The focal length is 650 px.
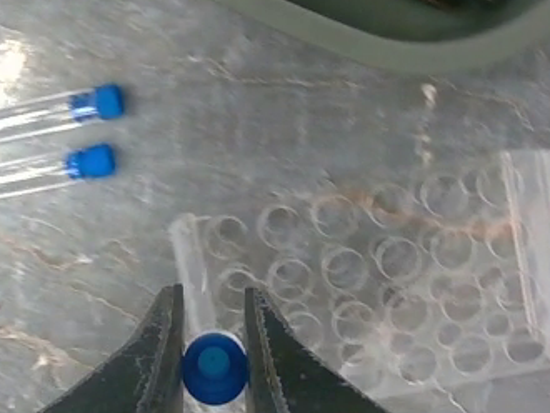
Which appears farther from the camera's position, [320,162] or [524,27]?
[320,162]

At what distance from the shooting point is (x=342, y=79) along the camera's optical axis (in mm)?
254

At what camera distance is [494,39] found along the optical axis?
0.632ft

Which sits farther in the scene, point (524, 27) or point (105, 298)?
point (105, 298)

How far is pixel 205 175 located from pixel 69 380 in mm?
100

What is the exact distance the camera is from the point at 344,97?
0.255m

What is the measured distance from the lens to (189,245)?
0.256 m

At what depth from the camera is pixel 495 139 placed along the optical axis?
25.9 cm

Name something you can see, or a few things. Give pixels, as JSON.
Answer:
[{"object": "clear plastic tube rack", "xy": [412, 298]}]

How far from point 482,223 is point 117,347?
0.500 feet

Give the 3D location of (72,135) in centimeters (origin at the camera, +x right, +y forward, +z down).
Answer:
(-7.9, 25.1, -2.8)

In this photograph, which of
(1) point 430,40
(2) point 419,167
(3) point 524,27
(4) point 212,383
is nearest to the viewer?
(4) point 212,383

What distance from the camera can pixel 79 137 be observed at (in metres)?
0.251

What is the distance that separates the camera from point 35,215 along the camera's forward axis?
25.2cm

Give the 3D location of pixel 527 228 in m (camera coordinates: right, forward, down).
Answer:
(0.098, 0.261, 0.009)

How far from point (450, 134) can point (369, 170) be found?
0.034 m

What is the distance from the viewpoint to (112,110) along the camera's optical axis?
24.1 cm

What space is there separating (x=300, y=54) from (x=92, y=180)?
3.73 inches
